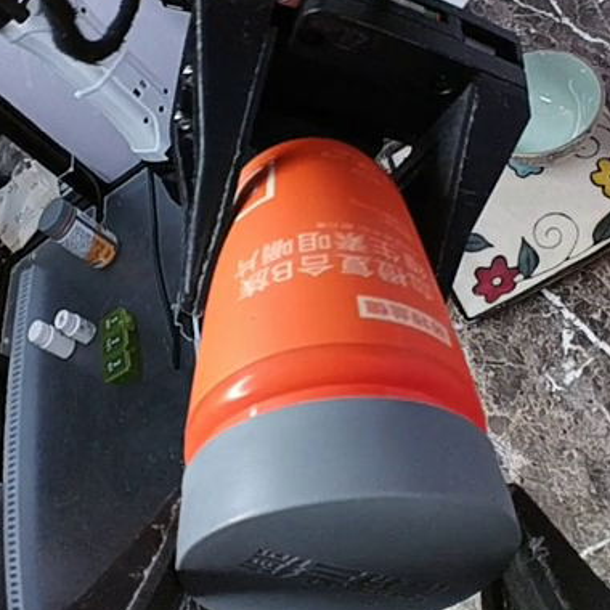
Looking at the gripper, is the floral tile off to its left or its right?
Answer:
Right.
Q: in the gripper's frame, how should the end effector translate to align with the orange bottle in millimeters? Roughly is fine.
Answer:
1 millimetre to the left; 38 millimetres up.
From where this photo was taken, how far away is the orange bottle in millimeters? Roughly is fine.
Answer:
Roughly 67 millimetres.
